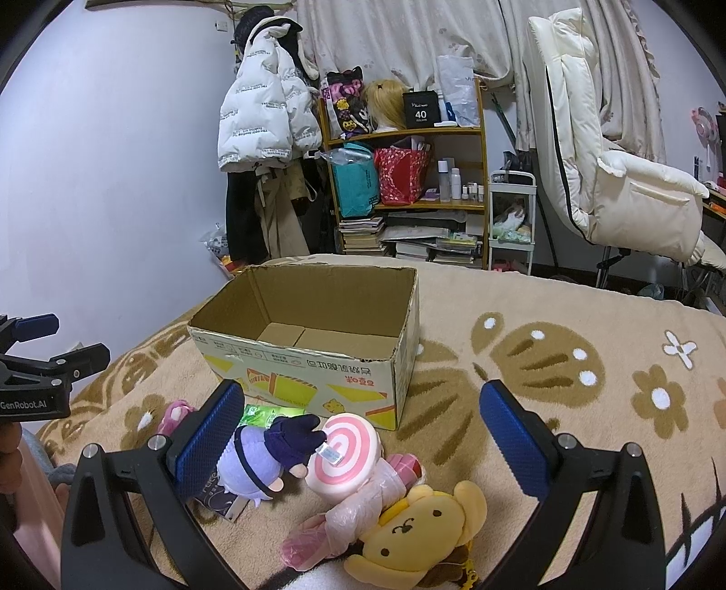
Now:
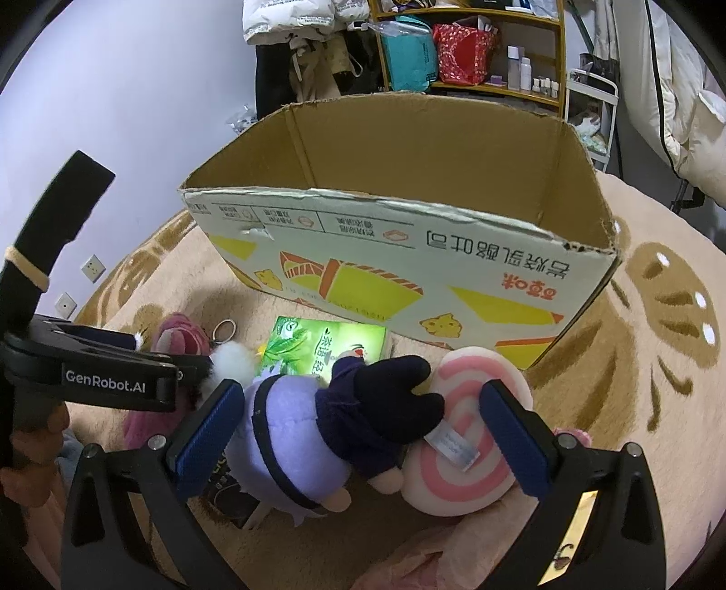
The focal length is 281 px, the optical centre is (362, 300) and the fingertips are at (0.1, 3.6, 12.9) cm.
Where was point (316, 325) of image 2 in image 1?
[267, 408]
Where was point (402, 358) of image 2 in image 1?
[303, 418]
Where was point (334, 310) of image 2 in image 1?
[278, 402]
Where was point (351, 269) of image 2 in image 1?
[282, 378]
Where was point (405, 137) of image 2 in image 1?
[321, 291]
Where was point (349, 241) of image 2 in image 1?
[278, 364]
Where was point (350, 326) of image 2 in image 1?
[286, 408]
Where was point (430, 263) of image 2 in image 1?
[313, 373]
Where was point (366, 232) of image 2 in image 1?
[284, 361]
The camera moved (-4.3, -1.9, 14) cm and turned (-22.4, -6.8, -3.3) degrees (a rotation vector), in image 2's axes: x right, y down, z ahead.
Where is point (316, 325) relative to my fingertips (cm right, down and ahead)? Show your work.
In image 1: (267, 408)
Lens distortion: too large to triangulate
Depth by eye ≈ 16.9 cm
Right of the camera = (x - centre x) * depth / focal length = (316 - 362) * 16.9 / 281 = -2.8 cm
Down from the camera = (y - centre y) * depth / focal length = (325 - 300) * 16.9 / 281 = 1.5 cm
From the fingertips = (right, down, depth) - fingertips = (-2.8, 1.5, 16.9) - (0.1, 3.6, 12.9) = (-2.9, -2.1, 4.0) cm
Would closing now pinch that exact spot? no
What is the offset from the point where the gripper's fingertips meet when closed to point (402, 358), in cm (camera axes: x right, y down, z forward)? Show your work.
In image 1: (303, 418)
Lens distortion: too large to triangulate
Depth by eye ≈ 11.7 cm
Right of the camera = (x - centre x) * depth / focal length = (402 - 362) * 11.7 / 281 = 1.7 cm
Down from the camera = (y - centre y) * depth / focal length = (358 - 300) * 11.7 / 281 = 2.4 cm
From the fingertips = (right, down, depth) - fingertips = (1.7, 2.4, 11.7) - (0.1, 3.6, 12.9) = (1.6, -1.2, -1.2) cm
Would closing now pinch that exact spot? maybe
